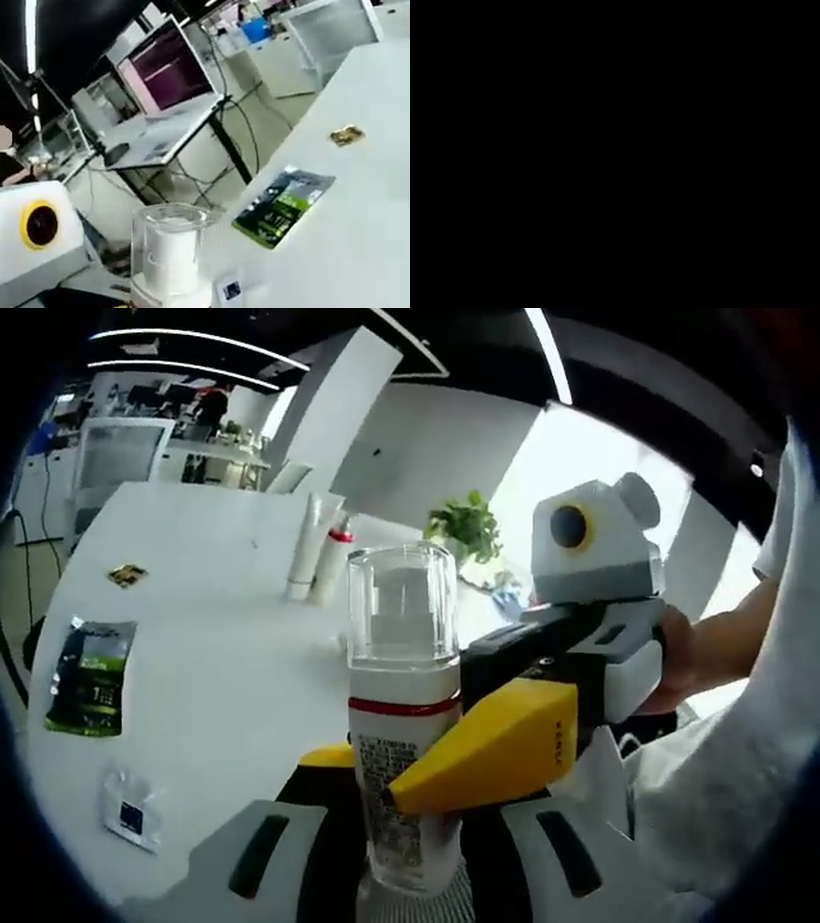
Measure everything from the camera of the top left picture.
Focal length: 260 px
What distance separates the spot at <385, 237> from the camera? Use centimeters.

24.0

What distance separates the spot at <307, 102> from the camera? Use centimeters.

253.5

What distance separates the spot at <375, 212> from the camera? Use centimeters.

27.9

